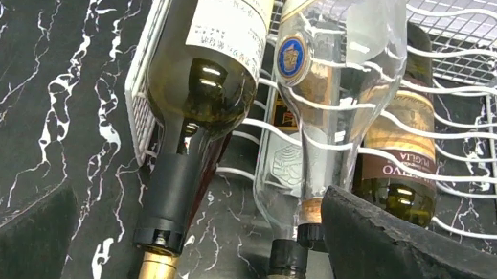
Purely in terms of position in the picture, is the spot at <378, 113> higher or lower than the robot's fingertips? Higher.
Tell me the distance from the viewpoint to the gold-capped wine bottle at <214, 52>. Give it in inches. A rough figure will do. Approximately 10 in.
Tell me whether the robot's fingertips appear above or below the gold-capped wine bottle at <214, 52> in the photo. Below.
